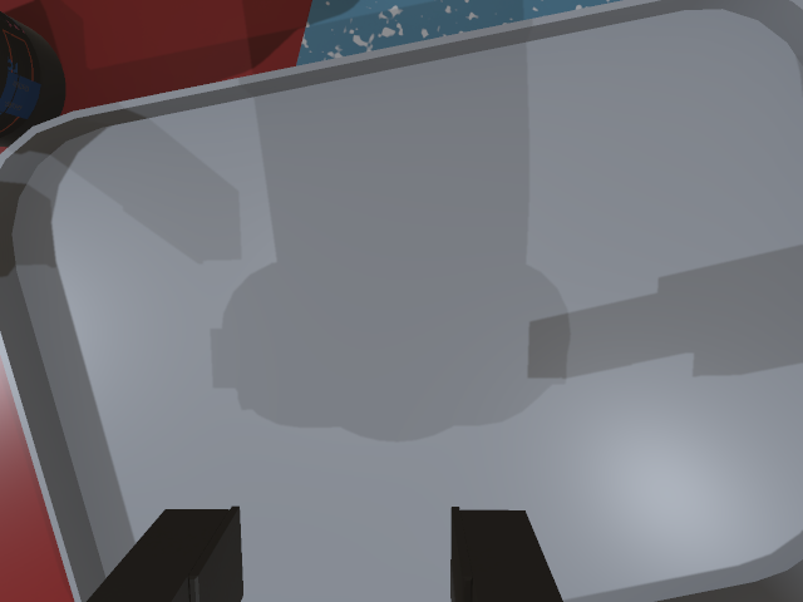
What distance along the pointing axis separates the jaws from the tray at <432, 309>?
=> The tray at <432, 309>: 10.1 cm.
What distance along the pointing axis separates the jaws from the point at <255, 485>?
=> The point at <255, 485>: 9.8 cm.
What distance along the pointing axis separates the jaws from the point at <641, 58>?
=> The point at <641, 58>: 10.4 cm.
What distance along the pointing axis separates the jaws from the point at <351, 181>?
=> The point at <351, 181>: 10.0 cm.
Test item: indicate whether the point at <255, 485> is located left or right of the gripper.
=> Easy: left.
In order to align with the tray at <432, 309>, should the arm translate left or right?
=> That's right.
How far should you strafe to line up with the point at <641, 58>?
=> Probably 9.9 cm right.
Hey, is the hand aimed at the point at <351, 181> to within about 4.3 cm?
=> no
